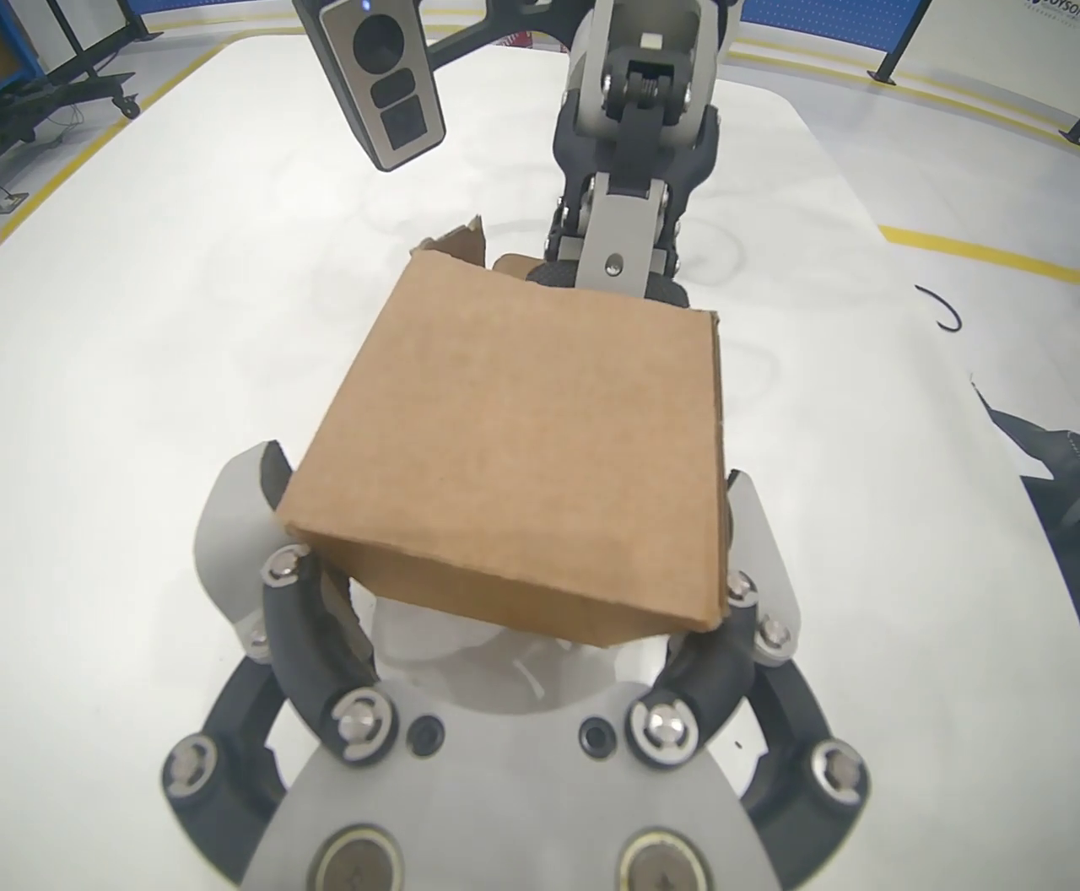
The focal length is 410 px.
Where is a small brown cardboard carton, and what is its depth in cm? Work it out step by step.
Location: (515, 456)
Opposite edges: (348, 374), (726, 529)
Size in the image = sqrt((726 - 348)^2 + (529 - 374)^2) = 409 px
Real size ≈ 9.0 cm
Depth = focal length * real size / size in the image = 410 * 9.0 / 409 = 9.0 cm
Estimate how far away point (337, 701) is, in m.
0.062
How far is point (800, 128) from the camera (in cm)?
36.0
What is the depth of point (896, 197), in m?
1.415
